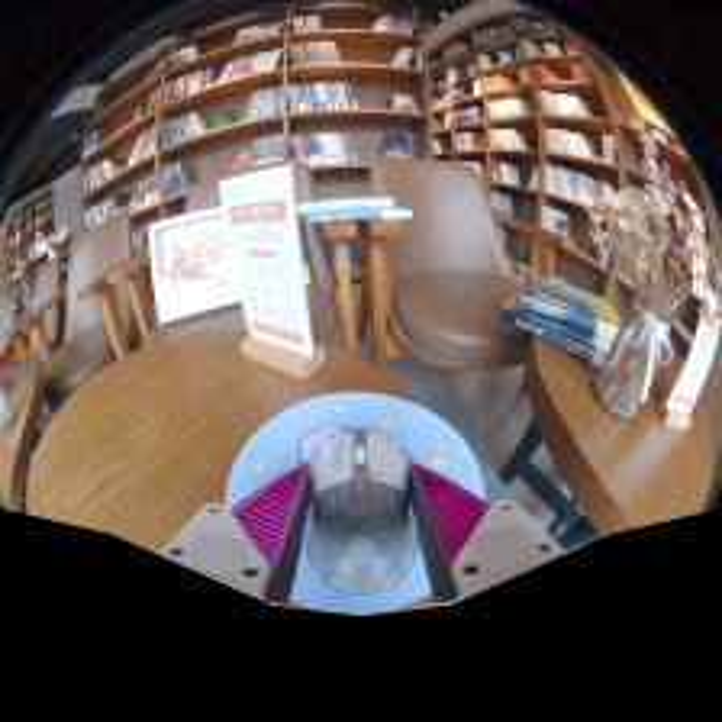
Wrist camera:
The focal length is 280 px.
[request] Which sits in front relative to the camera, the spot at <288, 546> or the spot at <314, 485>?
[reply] The spot at <288, 546>.
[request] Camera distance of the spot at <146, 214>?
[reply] 54.7 in.
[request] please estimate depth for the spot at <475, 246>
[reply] 34.3 in.
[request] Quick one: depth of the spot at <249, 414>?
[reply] 10.2 in.
